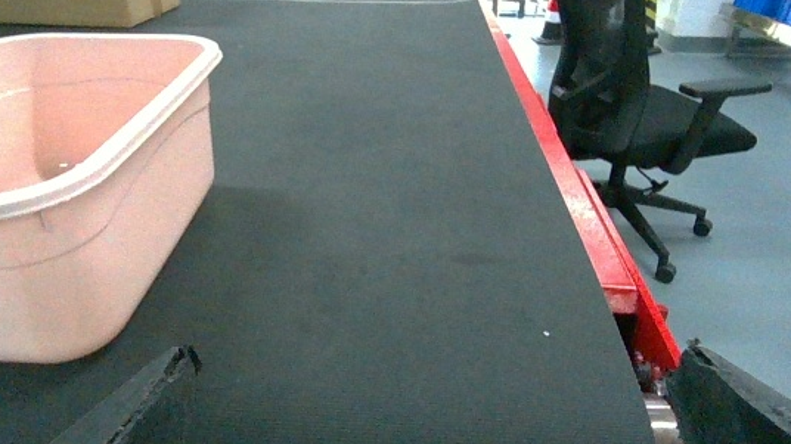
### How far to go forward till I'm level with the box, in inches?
8.4 inches.

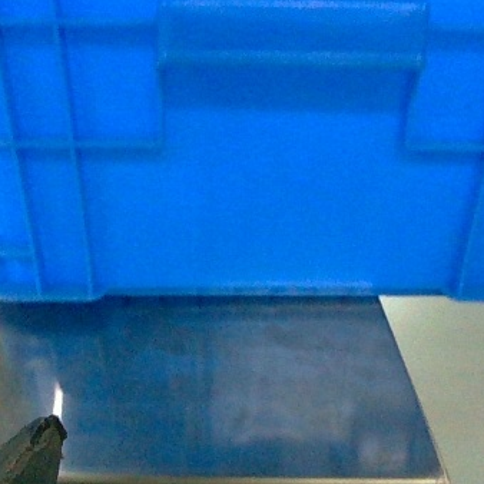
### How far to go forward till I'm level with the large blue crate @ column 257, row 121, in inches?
7.5 inches.

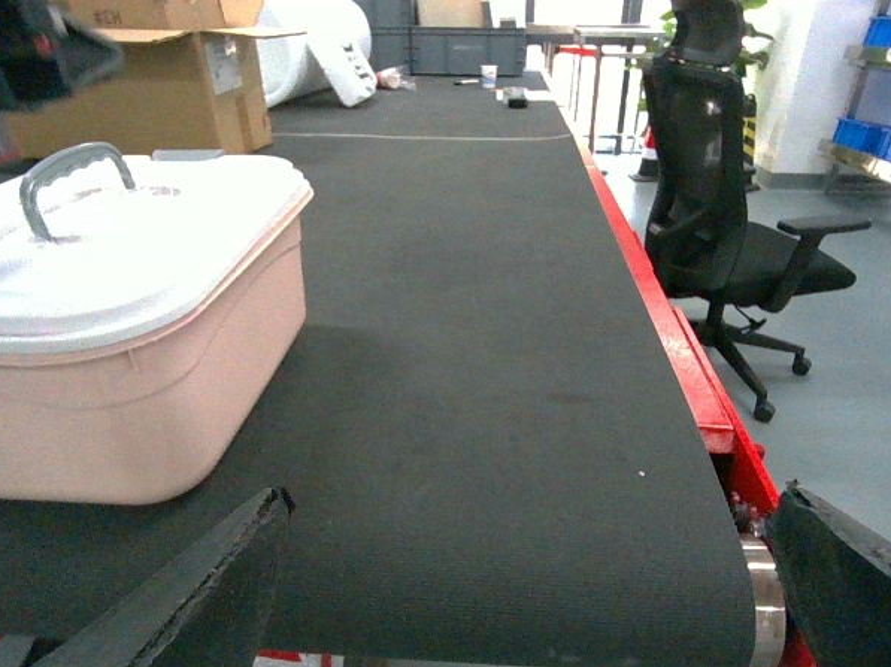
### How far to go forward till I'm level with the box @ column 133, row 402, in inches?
8.0 inches.

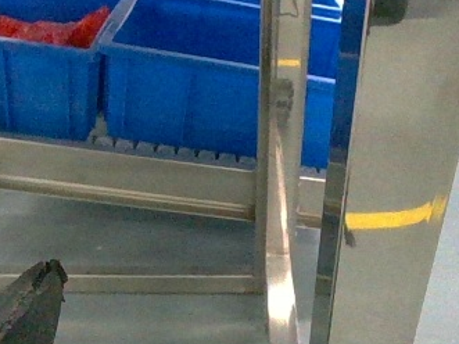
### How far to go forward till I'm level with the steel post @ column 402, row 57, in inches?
3.2 inches.

